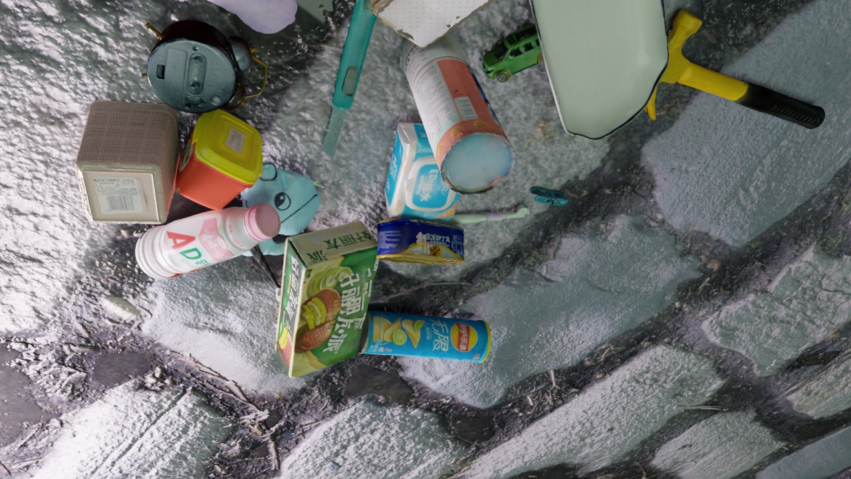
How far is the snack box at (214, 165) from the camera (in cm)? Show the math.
Endpoints: (241, 119), (204, 206)
True span: about 10.6 cm
Span in the image = sqrt((241 - 204)^2 + (206 - 119)^2) = 95 px
Focal length: about 610 px
Distance from the camera = focal length * true span / span in the image = 610 * 10.6 / 95 = 68.1 cm
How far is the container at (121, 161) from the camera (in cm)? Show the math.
Endpoints: (127, 101), (127, 223)
True span: about 12.9 cm
Span in the image = 223 - 101 = 122 px
Distance from the camera = focal length * true span / span in the image = 610 * 12.9 / 122 = 64.5 cm
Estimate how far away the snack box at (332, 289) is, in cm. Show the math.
Endpoints: (334, 226), (319, 369)
True span: about 20.4 cm
Span in the image = sqrt((334 - 319)^2 + (369 - 226)^2) = 144 px
Distance from the camera = focal length * true span / span in the image = 610 * 20.4 / 144 = 86.4 cm
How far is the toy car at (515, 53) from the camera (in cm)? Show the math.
Endpoints: (483, 70), (539, 39)
True span: about 7.1 cm
Span in the image = sqrt((539 - 483)^2 + (70 - 39)^2) = 64 px
Distance from the camera = focal length * true span / span in the image = 610 * 7.1 / 64 = 67.7 cm
